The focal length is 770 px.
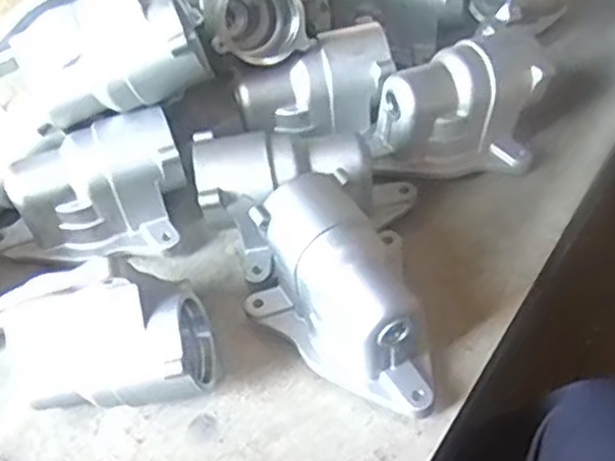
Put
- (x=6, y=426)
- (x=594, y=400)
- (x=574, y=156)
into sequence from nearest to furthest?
(x=594, y=400) → (x=6, y=426) → (x=574, y=156)

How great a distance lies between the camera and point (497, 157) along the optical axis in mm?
690

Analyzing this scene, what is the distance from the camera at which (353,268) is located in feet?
1.795

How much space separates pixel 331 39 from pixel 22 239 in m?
0.317

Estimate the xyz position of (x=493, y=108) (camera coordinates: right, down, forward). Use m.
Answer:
(0.163, -0.106, 0.680)

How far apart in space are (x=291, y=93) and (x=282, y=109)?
0.017m

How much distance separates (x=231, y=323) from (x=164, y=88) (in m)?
0.194

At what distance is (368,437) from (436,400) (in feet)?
0.189

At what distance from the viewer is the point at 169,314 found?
535mm

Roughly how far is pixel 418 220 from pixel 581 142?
18.4 cm

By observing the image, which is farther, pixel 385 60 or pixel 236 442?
pixel 385 60

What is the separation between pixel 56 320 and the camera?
0.547 metres

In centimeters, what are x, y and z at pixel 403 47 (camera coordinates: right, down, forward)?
(9.8, -18.5, 79.7)

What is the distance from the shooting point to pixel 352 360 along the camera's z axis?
1.826ft

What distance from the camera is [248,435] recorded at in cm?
54.9

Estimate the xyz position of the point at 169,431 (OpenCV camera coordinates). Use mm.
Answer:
(-101, 147, 559)

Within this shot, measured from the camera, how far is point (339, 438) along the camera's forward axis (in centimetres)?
54.0

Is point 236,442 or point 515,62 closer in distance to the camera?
point 236,442

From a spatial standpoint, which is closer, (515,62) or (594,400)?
(594,400)

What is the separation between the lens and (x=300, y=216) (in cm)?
57.2

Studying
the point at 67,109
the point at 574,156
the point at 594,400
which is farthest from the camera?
the point at 574,156

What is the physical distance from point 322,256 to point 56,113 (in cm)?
25.4

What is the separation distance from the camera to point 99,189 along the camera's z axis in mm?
635
